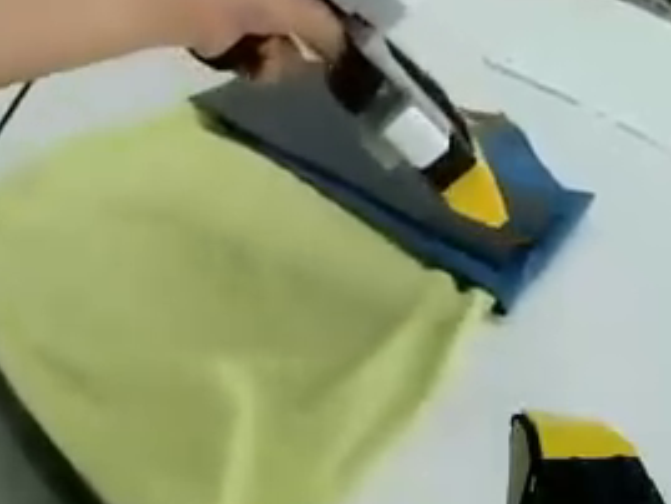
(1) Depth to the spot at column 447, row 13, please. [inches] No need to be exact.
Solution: The distance between the lens and the spot at column 447, row 13 is 27 in.
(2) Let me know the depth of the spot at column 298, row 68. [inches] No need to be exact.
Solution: The z-distance from the camera to the spot at column 298, row 68 is 10 in.
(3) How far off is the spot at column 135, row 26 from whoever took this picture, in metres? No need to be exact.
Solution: The distance between the lens and the spot at column 135, row 26 is 0.19 m.
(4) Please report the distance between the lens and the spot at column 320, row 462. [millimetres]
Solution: Relative to the camera, the spot at column 320, row 462 sits at a depth of 238 mm.
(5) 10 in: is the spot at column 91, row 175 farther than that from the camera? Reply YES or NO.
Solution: YES
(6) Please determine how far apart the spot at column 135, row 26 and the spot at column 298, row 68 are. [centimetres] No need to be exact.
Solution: A string stretched from the spot at column 135, row 26 to the spot at column 298, row 68 would measure 9 cm.
